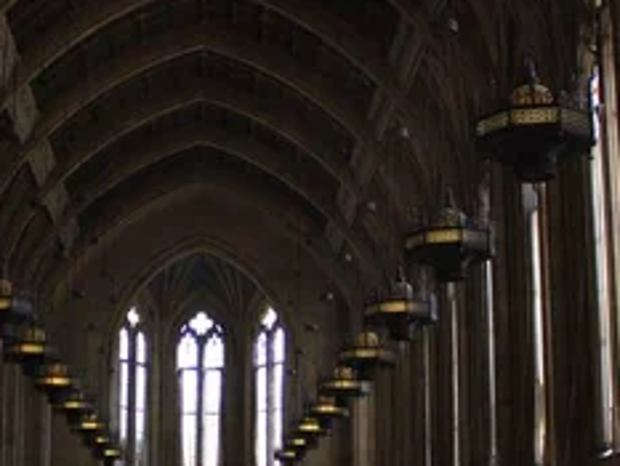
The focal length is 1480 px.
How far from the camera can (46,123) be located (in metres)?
32.7

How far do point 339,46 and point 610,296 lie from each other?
33.8 ft

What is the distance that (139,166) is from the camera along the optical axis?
127ft

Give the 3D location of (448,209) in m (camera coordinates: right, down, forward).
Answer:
(1.75, -0.30, 19.22)

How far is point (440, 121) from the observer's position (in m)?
30.3

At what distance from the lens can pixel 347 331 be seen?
148 ft

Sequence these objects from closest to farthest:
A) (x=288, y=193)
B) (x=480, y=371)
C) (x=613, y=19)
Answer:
(x=613, y=19), (x=480, y=371), (x=288, y=193)

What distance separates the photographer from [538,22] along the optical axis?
21872mm

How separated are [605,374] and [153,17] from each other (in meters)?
15.2

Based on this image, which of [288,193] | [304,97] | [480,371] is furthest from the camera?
[288,193]

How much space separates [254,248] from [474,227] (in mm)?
25880

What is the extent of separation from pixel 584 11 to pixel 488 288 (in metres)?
9.40

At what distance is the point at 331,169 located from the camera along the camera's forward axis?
3595cm

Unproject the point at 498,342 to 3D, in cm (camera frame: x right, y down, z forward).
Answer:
(333, 194, 2662)

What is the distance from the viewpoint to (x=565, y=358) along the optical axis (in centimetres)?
2176

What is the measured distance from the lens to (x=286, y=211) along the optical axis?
42520 mm

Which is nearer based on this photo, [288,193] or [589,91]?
[589,91]

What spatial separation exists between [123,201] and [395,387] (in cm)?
946

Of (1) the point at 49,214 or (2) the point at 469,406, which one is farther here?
(1) the point at 49,214

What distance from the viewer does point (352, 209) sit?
37831 millimetres

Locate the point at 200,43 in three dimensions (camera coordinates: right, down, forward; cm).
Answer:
(-236, -405, 3212)

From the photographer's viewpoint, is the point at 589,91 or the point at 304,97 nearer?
the point at 589,91

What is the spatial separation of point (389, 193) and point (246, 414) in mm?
15920
